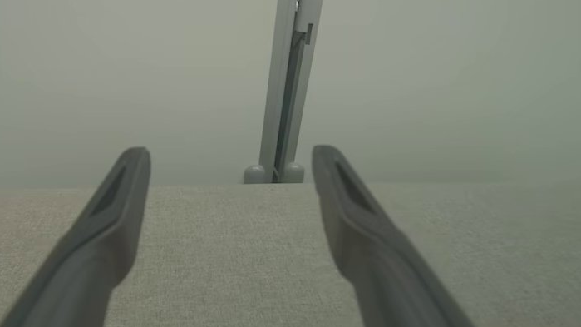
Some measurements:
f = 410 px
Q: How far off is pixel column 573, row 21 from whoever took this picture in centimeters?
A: 77.4 cm
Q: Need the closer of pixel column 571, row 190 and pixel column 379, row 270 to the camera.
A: pixel column 379, row 270
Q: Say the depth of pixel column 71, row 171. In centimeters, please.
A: 70.1 cm
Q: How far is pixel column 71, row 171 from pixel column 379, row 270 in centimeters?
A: 75.1 cm
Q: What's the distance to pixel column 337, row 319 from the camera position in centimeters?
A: 30.3 cm
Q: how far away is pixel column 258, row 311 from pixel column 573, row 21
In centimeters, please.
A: 80.5 cm
